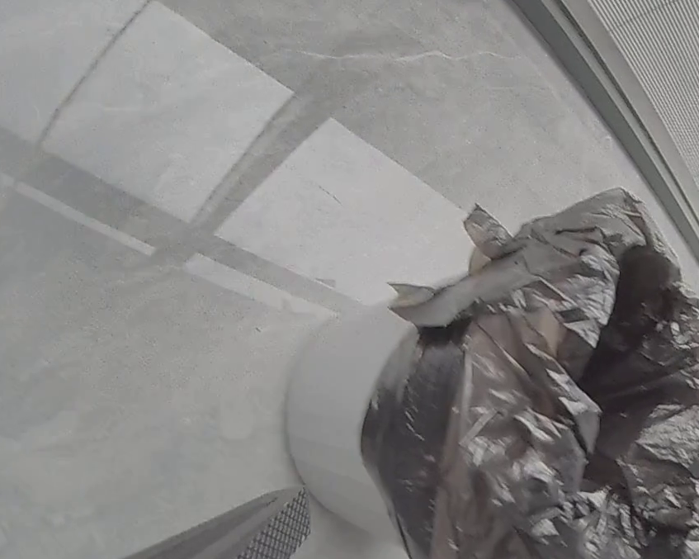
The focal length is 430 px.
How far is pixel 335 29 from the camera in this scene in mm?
392

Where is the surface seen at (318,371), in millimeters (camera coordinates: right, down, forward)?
(-22, 61, 294)

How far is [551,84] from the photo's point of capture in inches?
24.59

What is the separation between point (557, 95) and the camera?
633 mm

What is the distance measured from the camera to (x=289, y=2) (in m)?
0.365

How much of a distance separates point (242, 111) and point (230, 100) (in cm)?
1.2

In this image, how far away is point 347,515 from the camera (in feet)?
0.895

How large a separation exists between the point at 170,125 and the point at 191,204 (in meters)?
0.058

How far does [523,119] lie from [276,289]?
44.1cm

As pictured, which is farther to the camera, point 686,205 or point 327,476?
point 686,205

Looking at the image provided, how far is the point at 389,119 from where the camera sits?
413 millimetres

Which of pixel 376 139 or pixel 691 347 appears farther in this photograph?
pixel 376 139

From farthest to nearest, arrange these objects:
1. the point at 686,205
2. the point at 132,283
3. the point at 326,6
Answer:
the point at 686,205, the point at 326,6, the point at 132,283

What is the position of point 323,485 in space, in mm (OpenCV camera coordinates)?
(-22, 131, 270)

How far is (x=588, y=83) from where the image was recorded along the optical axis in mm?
678

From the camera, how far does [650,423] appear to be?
0.217m

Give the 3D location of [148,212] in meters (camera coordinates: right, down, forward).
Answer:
(-0.131, -0.041, 0.280)

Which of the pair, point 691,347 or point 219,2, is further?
point 219,2

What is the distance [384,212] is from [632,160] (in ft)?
2.408

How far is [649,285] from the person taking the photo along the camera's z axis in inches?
8.18

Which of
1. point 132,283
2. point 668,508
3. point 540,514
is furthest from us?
point 132,283

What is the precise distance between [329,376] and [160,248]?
0.134 m

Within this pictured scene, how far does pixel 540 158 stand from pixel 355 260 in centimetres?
36.5
